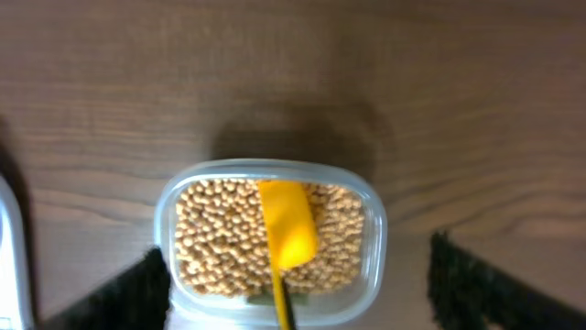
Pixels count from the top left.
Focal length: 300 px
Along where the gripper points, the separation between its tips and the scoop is 0.091 m.
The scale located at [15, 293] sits 0.317 m from the gripper's fingertips.
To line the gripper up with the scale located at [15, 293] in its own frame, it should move 0.252 m left and 0.149 m down.
